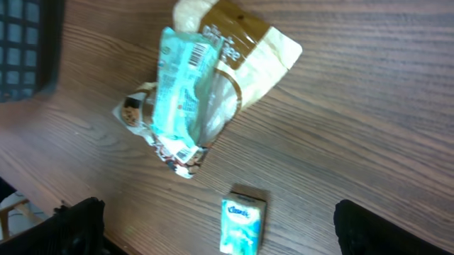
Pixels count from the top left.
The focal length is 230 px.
(1) What's the straight-line gap from fingertip to the teal packet located at (189, 52)? In inches, please. Tell me briefly.
Solution: About 7.7in straight-line.
